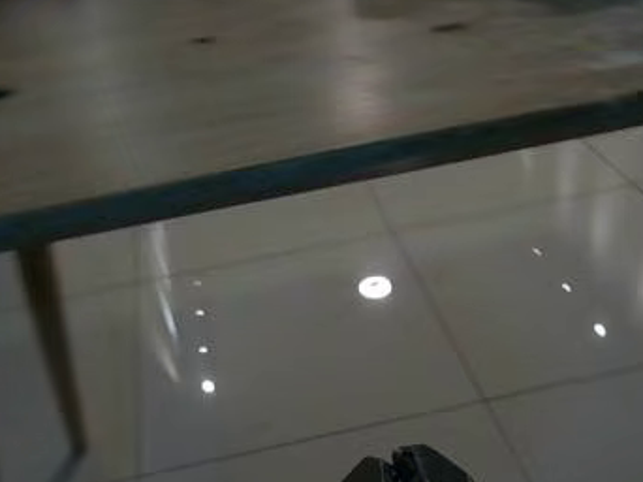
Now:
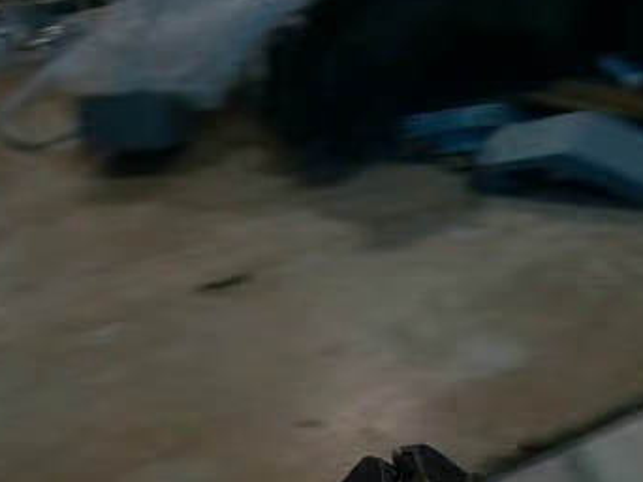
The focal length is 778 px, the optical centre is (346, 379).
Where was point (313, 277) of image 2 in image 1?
[509, 26]
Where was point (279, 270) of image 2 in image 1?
[485, 23]
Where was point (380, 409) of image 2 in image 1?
[550, 78]
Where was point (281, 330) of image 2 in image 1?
[485, 47]
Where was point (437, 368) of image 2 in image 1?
[590, 64]
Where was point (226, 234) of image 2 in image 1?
[448, 7]
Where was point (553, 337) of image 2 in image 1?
out of view
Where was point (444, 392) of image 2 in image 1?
[593, 72]
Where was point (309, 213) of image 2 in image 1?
out of view
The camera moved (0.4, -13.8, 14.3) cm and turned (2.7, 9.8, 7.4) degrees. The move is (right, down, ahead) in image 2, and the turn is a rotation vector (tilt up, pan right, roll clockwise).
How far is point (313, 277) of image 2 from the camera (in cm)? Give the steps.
Same point in image 1: (509, 26)
Lens distortion: small
Without the rotation = (509, 26) rotated by (-2.7, -9.8, -7.4) degrees = (330, 66)
Shift in y = 66 - 277 = -211 px
Pixels from centre = 66 - 379 = -313 px
Depth = (focal length × move down - pixels from centre × move ahead) / shift = (778 × (-13.8) - (-313) × 14.3) / (-211) = (-10736.4 - (-4475.9)) / (-211) = -6260.5 / (-211) = 29.7 cm
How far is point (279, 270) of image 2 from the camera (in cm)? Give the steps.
Same point in image 1: (485, 23)
Lens distortion: small
Without the rotation = (485, 23) rotated by (-2.7, -9.8, -7.4) degrees = (306, 64)
Shift in y = 64 - 270 = -206 px
Pixels from centre = 64 - 379 = -315 px
Depth = (focal length × move down - pixels from centre × move ahead) / shift = (778 × (-13.8) - (-315) × 14.3) / (-206) = (-10736.4 - (-4504.5)) / (-206) = -6231.9 / (-206) = 30.3 cm
